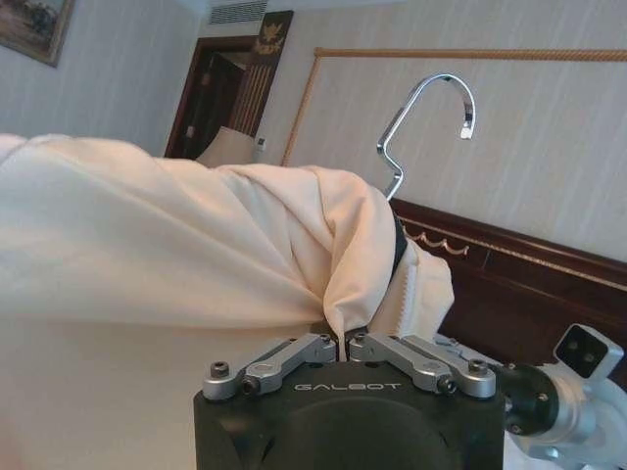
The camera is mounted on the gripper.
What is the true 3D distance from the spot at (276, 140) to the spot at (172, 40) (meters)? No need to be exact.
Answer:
1.5 m
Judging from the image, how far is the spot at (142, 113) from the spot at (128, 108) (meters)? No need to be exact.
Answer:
0.1 m
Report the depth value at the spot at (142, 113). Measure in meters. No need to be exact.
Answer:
3.2 m
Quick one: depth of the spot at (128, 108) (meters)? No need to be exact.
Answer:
3.1 m
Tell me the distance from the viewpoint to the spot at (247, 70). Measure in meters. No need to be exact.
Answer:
2.9 m
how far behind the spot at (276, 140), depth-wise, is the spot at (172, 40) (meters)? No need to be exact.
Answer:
0.6 m
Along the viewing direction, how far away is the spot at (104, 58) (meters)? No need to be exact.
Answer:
2.9 m
